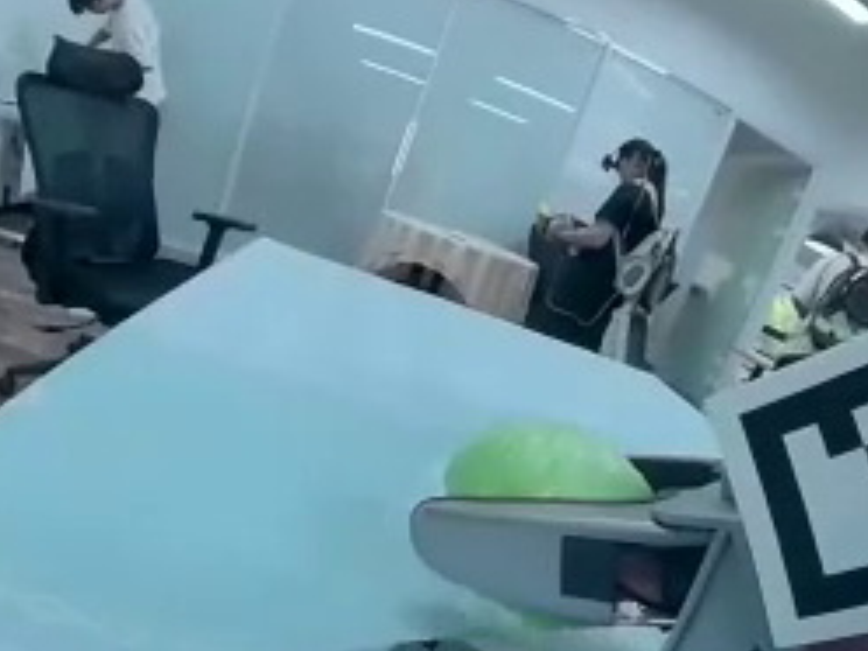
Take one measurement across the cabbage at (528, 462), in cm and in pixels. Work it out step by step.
True size: about 7.5 cm
Endpoints: (449, 462), (628, 462)
Apparent size = 628 - 449 = 179 px
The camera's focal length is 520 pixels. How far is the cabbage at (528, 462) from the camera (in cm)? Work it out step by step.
Distance from the camera = focal length * true size / apparent size = 520 * 7.5 / 179 = 21.8 cm
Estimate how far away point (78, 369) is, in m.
0.308
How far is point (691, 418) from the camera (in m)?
0.795
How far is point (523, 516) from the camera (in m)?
0.161
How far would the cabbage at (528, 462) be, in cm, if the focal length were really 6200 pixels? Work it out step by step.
Distance from the camera = focal length * true size / apparent size = 6200 * 7.5 / 179 = 259.8 cm
